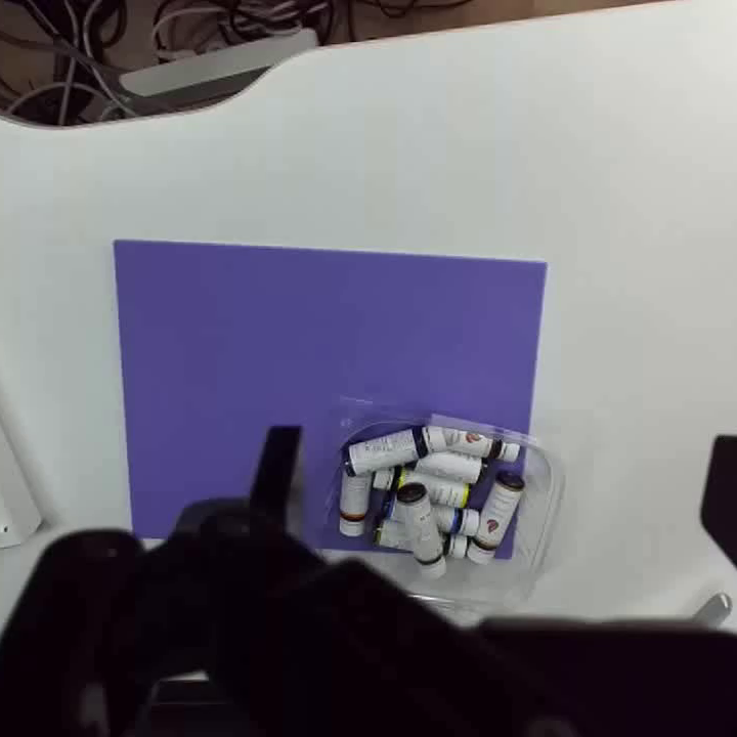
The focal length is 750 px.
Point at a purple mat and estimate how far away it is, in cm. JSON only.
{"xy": [323, 328], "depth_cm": 58.2}
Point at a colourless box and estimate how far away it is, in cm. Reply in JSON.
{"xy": [548, 502], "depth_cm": 62.7}
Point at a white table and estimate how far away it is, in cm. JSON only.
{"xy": [733, 257], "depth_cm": 55.7}
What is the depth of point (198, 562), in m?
0.111
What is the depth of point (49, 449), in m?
0.624
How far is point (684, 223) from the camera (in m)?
0.549
